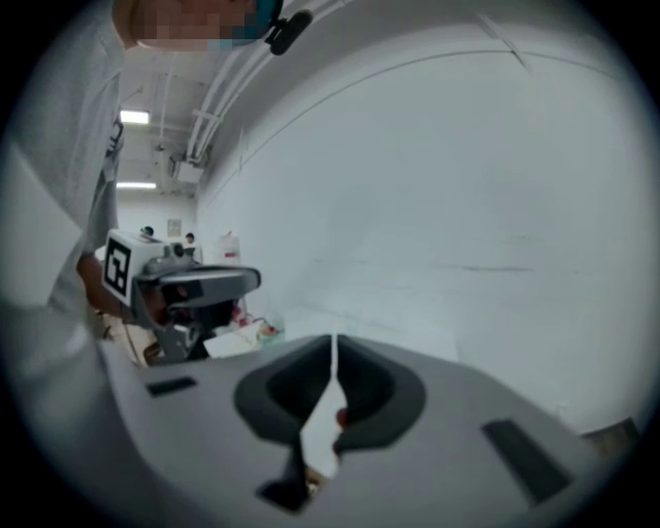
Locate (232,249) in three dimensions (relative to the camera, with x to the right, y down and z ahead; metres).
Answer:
(-1.112, -0.134, 1.562)

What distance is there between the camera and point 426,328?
564mm

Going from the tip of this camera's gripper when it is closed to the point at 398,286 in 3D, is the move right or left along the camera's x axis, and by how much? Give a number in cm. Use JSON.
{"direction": "right", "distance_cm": 28.9}

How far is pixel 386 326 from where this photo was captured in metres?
0.676

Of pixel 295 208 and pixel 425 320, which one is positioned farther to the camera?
pixel 295 208

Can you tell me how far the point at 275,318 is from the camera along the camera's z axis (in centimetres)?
37.4

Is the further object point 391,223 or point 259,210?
point 259,210

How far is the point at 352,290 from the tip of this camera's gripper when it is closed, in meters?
0.681

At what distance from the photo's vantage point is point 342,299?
2.673 feet

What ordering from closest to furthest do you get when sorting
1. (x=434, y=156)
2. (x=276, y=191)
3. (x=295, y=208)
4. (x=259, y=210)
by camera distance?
1. (x=434, y=156)
2. (x=295, y=208)
3. (x=276, y=191)
4. (x=259, y=210)

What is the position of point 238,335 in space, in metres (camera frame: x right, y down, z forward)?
(-0.435, 0.348, 0.620)

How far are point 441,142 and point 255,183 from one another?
1.425 metres

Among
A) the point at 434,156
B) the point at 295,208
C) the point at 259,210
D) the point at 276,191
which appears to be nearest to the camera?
the point at 434,156

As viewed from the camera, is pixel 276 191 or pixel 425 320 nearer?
pixel 425 320

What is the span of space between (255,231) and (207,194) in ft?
7.852

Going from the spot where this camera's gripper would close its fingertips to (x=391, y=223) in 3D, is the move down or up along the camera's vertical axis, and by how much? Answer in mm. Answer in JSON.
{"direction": "up", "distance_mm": 211}

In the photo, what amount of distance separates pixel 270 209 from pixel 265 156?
0.518 m

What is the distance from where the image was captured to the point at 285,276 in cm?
110.4

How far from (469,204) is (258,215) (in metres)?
1.416

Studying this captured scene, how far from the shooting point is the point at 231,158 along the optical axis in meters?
1.641

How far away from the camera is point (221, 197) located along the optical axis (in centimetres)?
191.1

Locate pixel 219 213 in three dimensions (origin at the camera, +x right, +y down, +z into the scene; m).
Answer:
(-1.710, -0.713, 1.999)

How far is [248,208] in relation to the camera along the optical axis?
4.499ft

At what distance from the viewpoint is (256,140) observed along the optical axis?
124.1cm

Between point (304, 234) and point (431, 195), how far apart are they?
696mm

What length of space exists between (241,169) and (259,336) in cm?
181.1

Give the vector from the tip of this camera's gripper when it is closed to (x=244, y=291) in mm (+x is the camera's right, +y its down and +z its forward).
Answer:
(-87, -20, 47)
